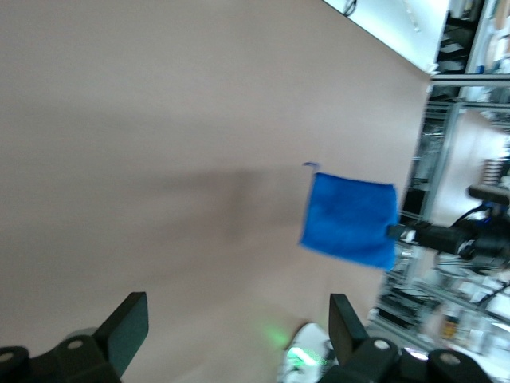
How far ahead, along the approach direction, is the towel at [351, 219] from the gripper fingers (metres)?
0.387 m
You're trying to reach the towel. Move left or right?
right
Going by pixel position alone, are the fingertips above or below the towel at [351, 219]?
below
